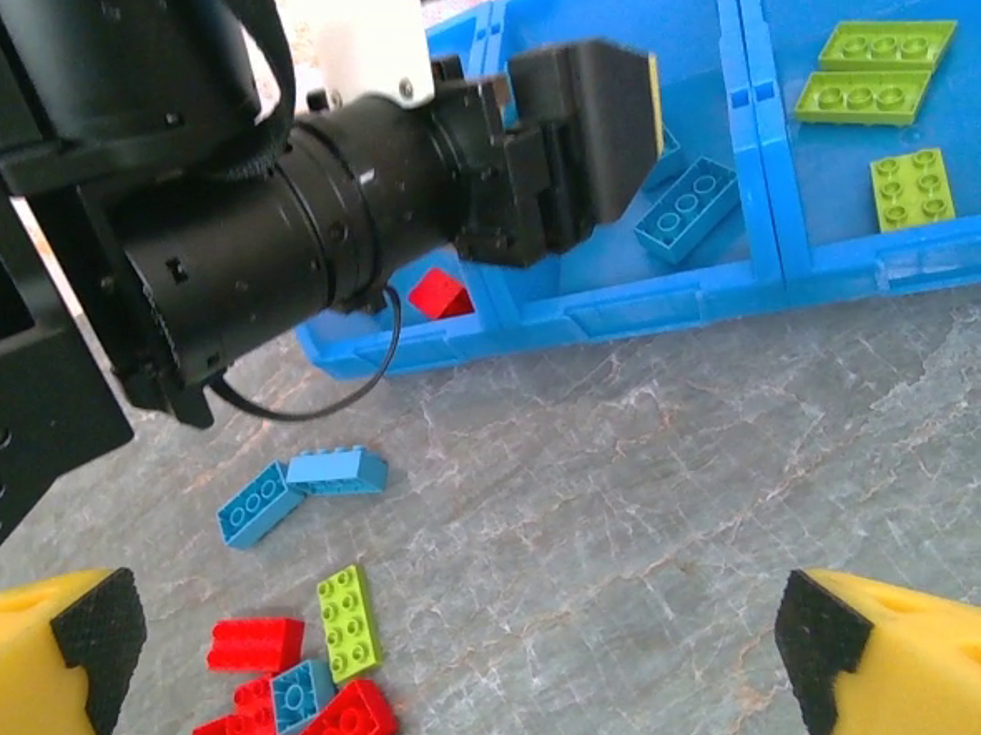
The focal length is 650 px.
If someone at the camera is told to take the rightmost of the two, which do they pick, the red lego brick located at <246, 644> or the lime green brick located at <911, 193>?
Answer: The lime green brick
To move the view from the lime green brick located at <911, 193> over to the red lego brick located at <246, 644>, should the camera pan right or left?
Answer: Left
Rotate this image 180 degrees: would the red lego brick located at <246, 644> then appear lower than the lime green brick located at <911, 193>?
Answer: No
